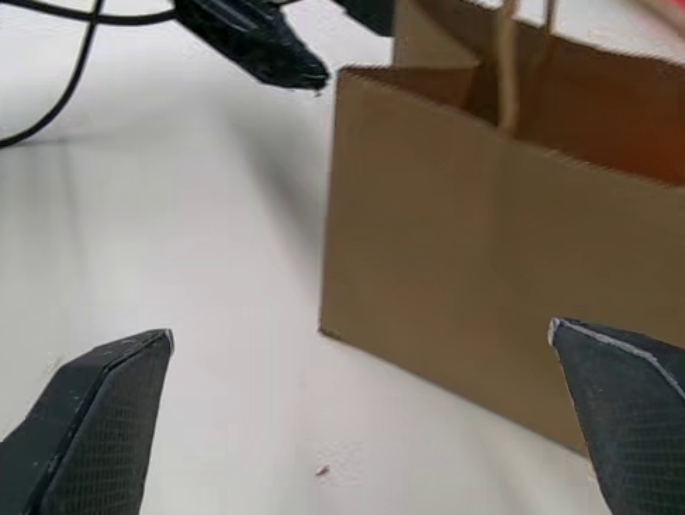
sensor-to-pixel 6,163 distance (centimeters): 35.1
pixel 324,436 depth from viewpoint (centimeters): 24.4
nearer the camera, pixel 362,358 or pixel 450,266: pixel 450,266
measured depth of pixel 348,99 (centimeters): 18.6
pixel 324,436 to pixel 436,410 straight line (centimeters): 5.3
